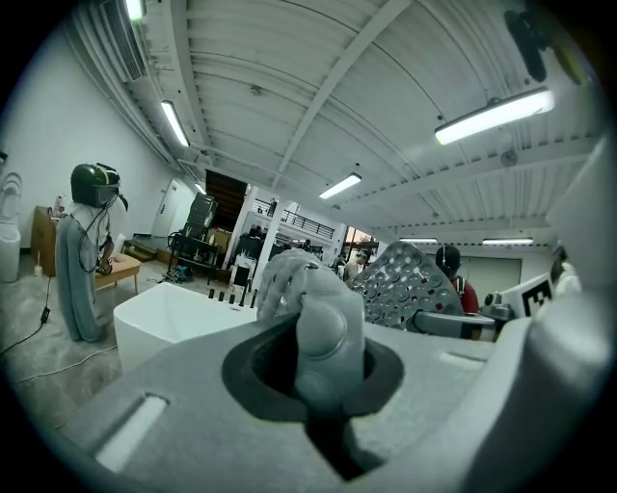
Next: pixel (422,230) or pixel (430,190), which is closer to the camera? Pixel (430,190).
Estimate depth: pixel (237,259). 9.5 feet.
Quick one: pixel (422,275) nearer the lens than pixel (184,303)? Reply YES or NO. YES.
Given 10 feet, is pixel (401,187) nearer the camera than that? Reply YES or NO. YES.
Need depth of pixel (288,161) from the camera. 8.3 feet.
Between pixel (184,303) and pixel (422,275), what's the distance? 5.1 feet.
